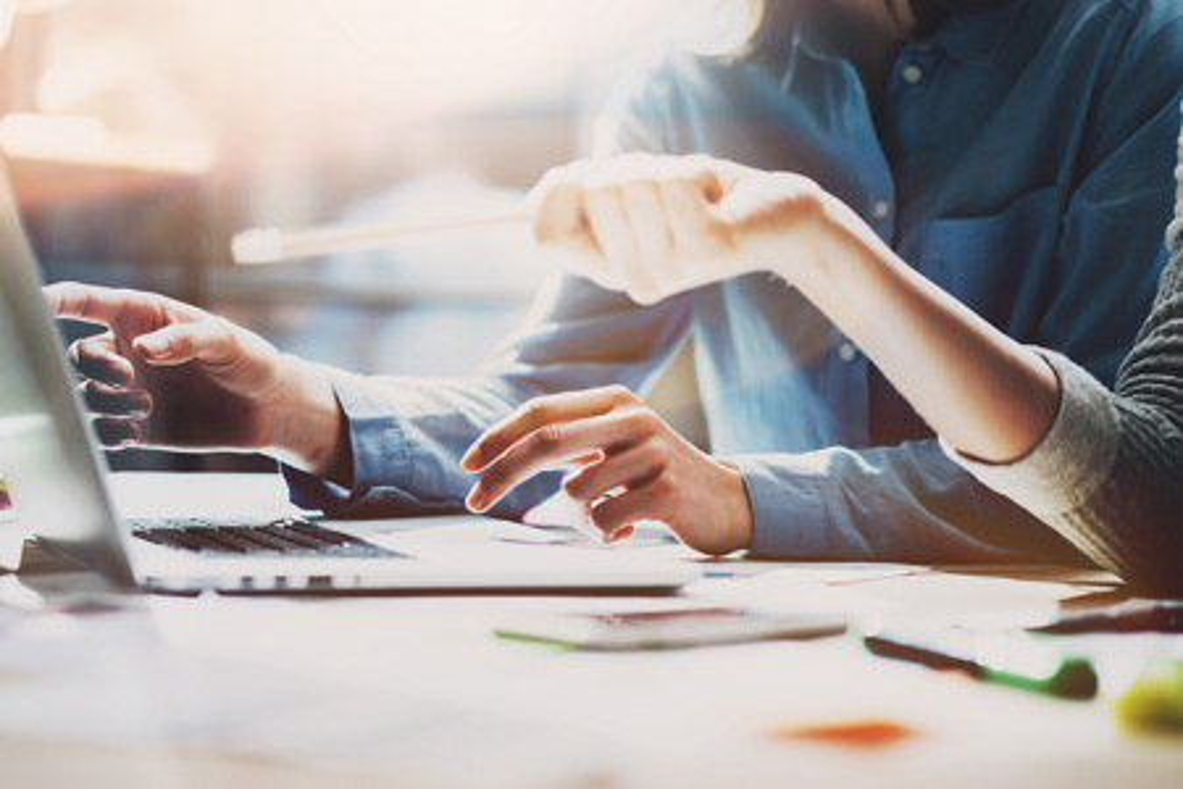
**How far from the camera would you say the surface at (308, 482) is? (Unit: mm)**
957 mm

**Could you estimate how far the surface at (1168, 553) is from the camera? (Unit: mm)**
743 mm

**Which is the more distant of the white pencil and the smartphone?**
The white pencil

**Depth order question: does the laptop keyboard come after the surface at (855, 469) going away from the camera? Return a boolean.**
False

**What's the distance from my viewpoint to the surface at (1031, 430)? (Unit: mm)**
729 mm

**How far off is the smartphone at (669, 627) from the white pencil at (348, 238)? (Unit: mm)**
251 mm

